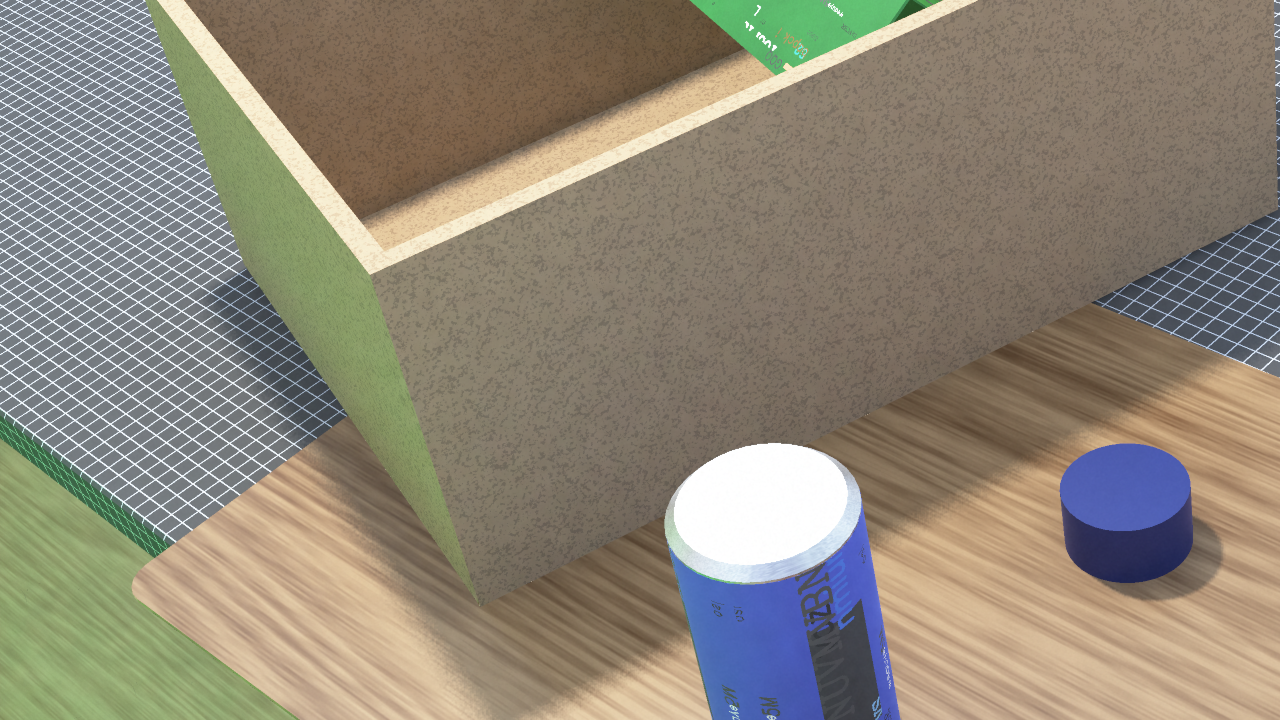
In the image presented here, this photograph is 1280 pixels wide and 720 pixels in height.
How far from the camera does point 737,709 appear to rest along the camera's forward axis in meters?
0.771

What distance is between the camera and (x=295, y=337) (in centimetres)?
107.6

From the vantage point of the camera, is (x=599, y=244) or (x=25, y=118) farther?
(x=25, y=118)

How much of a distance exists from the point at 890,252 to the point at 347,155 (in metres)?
0.324

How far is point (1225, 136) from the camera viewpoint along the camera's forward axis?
97.2 cm

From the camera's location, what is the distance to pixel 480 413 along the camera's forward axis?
0.862 metres

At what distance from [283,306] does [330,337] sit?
0.106 m

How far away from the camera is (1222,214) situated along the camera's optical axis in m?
0.996

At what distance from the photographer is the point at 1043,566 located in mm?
869

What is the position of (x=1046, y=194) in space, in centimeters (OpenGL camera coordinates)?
(16.9, 6.9, -94.1)

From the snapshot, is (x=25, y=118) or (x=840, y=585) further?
(x=25, y=118)

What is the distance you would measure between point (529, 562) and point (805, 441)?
12.9 centimetres

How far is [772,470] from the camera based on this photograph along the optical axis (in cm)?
75.8

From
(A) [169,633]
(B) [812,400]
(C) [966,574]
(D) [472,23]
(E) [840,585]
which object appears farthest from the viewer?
(A) [169,633]

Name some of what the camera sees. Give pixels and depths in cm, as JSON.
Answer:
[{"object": "can", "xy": [780, 588], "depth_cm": 72.6}]

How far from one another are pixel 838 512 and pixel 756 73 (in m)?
0.484

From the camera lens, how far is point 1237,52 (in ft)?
3.117

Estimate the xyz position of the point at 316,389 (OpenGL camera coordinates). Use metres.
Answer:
(-0.150, -0.014, -1.048)
